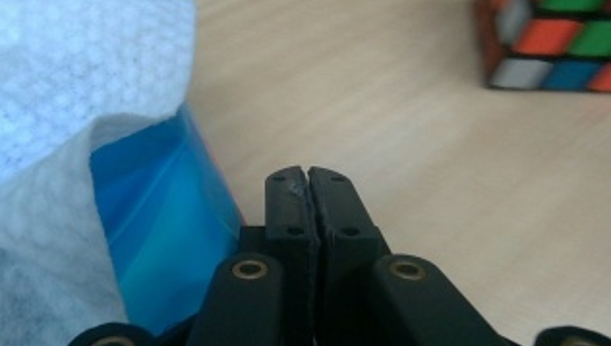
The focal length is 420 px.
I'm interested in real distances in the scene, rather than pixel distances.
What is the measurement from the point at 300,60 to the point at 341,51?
1.9 cm

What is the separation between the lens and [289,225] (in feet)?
0.273

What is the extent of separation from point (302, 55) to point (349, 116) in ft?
0.130

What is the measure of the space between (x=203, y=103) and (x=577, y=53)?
0.142 m

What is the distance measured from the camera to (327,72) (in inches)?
7.30

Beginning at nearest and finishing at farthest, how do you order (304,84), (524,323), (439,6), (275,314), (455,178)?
(275,314)
(524,323)
(455,178)
(304,84)
(439,6)

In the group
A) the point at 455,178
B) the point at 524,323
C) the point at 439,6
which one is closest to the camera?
the point at 524,323

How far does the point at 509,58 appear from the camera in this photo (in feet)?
0.548

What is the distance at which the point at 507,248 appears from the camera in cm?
14.7

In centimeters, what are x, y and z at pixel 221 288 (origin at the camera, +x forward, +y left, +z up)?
(6.6, 1.4, -1.9)

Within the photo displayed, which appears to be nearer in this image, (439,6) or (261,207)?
(261,207)

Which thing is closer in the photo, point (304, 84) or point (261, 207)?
point (261, 207)

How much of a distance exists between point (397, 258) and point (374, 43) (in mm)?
140

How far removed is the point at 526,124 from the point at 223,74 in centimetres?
12.5

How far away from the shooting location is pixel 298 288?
0.260ft

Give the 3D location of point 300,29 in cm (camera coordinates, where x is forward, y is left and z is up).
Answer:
(19.9, 0.3, 6.7)

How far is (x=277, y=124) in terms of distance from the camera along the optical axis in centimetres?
17.1

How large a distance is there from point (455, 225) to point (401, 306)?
9.4 centimetres

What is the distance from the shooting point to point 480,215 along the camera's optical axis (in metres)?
0.152

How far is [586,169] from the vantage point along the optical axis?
0.536 ft

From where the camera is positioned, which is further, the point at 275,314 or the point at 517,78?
the point at 517,78

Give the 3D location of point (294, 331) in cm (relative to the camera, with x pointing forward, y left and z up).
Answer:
(8.0, 0.2, -3.0)

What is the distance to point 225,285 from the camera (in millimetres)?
67
